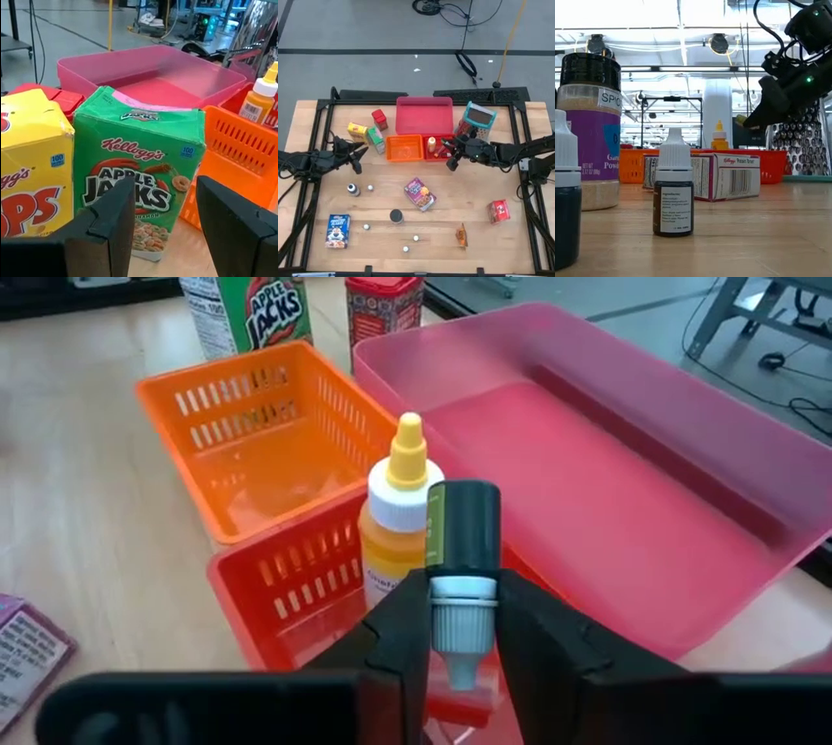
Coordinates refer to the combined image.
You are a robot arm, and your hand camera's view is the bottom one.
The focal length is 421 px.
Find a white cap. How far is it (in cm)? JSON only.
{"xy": [464, 617], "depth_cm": 9.4}
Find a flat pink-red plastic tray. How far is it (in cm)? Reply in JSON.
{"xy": [624, 472], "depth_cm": 30.5}
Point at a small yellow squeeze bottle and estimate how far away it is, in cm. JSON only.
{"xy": [394, 524], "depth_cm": 14.3}
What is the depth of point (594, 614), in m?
0.15
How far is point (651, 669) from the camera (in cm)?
5.8
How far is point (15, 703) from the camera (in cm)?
17.0
